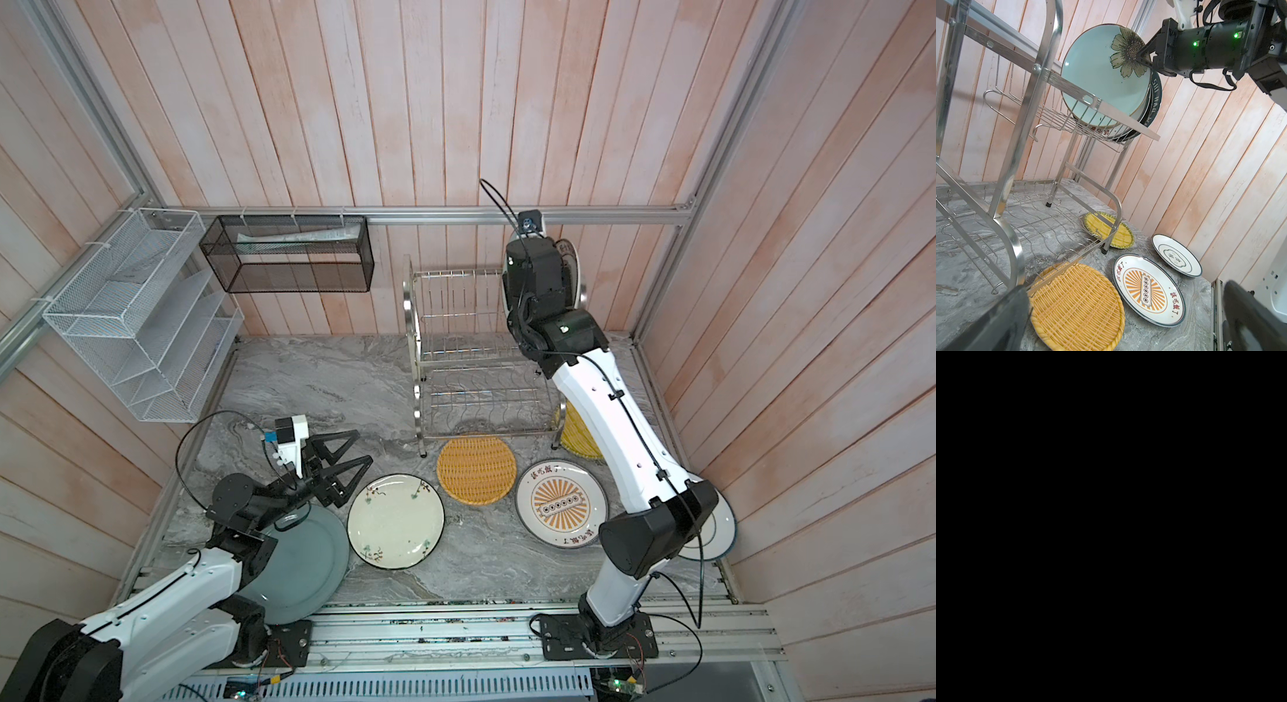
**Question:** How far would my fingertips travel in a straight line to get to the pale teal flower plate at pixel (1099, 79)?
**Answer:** 424 mm

